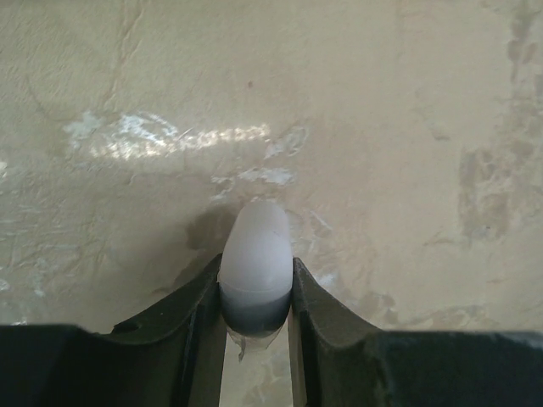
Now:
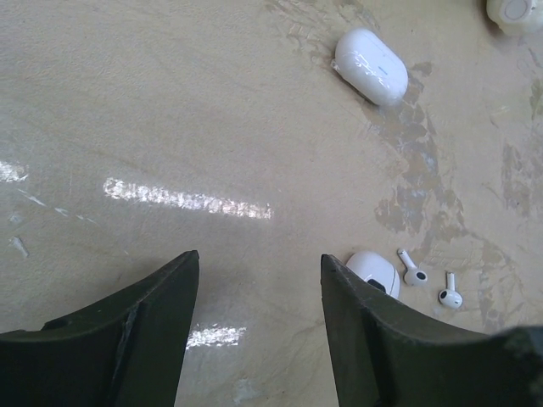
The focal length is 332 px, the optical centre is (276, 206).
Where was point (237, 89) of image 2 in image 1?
out of view
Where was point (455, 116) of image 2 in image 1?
[365, 177]
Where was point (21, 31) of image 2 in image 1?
out of view
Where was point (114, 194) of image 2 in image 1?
out of view
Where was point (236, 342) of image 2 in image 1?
out of view
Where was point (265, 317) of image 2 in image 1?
out of view
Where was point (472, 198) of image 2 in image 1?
[408, 276]
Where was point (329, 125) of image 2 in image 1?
hidden
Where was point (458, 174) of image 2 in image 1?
[381, 259]
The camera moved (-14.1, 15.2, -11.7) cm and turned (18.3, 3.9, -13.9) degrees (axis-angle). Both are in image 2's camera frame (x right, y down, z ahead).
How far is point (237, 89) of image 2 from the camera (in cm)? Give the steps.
In image 1: out of view, so can't triangulate
Estimated depth ≈ 19.9 cm
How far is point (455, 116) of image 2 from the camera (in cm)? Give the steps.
In image 1: (365, 177)
Lens distortion: small
With the camera's turn undone = (365, 177) rotated by (-18.3, -3.9, 13.9) degrees = (335, 303)
Parallax in y = 303 − 116 = 187 px
Pixels from centre = 303 − 206 = 97 px
Depth = (focal length × move down − pixels from centre × move ahead) ÷ parallax = (332 × 15.2 − 97 × (-11.7)) ÷ 187 = (5046.4 − (-1134.9)) ÷ 187 = 6181.3 ÷ 187 = 33.1 cm
